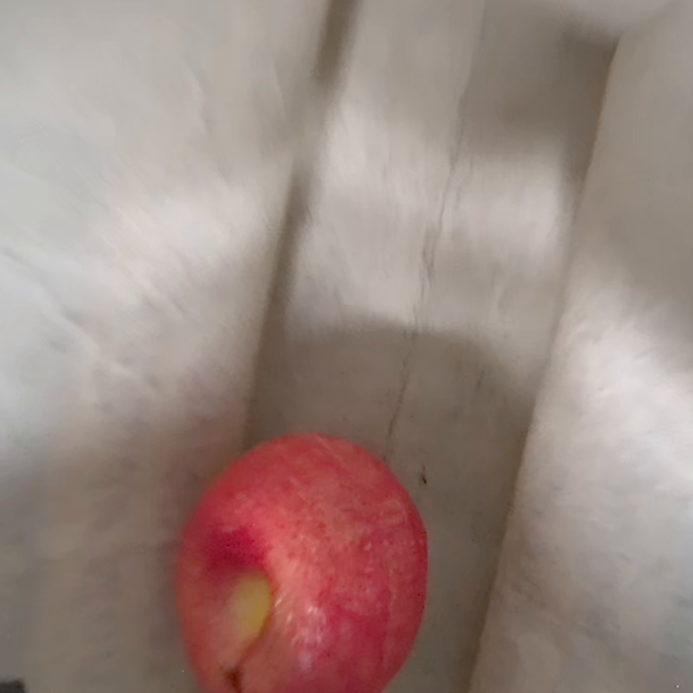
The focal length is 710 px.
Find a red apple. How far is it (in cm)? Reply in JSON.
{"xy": [305, 538], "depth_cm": 15.1}
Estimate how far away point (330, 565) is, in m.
0.149
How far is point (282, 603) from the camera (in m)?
0.148
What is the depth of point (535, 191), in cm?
20.3
